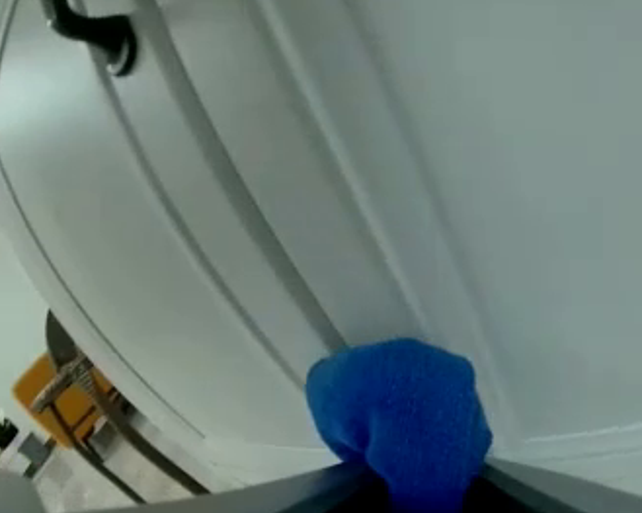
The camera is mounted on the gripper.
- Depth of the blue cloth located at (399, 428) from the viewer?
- The blue cloth located at (399, 428) sits about 7.4 centimeters away.
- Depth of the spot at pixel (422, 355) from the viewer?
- The spot at pixel (422, 355) sits about 8.5 centimeters away.
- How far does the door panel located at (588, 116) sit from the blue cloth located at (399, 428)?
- ~9.8 centimeters
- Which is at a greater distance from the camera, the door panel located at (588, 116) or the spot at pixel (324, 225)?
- The spot at pixel (324, 225) is deeper.
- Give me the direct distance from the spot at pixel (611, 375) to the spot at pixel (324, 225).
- 11.8 centimeters
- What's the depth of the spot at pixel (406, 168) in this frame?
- 7.8 centimeters.
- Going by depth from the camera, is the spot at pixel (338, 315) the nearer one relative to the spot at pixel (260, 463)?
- Yes
